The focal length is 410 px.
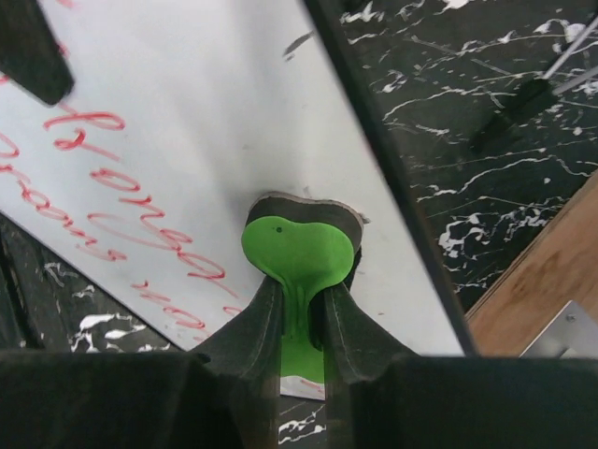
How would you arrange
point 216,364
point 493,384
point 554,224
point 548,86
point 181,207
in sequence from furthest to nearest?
1. point 554,224
2. point 548,86
3. point 181,207
4. point 216,364
5. point 493,384

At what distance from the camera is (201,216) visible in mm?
158

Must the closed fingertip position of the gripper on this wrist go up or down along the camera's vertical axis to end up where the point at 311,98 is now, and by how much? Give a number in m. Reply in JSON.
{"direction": "up", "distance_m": 0.051}

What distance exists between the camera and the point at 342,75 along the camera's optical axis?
98mm

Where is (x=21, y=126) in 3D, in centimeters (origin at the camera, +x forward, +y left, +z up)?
(14.8, 10.0, 3.5)

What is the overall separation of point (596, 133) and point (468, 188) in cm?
12.6

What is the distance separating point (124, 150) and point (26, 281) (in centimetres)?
23.4

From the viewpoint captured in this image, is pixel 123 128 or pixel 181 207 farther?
pixel 181 207

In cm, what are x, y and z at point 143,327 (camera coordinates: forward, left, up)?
(32.2, 12.3, -8.2)

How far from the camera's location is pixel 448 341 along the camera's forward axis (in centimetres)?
17.7

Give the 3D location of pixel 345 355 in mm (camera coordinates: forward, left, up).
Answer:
(77, -9, -25)

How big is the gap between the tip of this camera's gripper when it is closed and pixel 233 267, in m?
0.04

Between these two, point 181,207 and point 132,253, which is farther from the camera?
point 132,253

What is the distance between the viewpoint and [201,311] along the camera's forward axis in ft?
0.77

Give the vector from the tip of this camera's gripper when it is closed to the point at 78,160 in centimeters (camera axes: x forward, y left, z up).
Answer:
(0.4, 7.9, 4.3)

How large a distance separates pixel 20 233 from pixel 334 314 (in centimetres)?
29.7

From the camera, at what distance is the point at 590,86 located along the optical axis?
1.096 feet

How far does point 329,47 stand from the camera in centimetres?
9.3

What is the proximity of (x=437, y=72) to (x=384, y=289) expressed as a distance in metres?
0.23

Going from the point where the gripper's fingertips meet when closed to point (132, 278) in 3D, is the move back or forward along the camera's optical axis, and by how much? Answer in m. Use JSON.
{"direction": "forward", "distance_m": 0.074}

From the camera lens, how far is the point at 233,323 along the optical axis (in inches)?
3.81

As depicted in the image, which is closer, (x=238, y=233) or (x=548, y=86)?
(x=238, y=233)

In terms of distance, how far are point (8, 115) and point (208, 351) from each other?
12.6 centimetres

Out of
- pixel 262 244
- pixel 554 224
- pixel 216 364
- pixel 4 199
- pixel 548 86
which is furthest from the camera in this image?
pixel 554 224

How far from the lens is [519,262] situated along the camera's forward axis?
1.126ft

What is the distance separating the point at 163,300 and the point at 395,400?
0.22 metres

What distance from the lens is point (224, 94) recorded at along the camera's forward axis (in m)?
0.11
